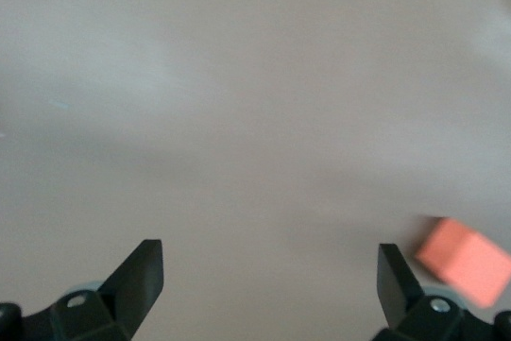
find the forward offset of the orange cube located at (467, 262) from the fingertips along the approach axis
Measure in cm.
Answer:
21.6 cm.
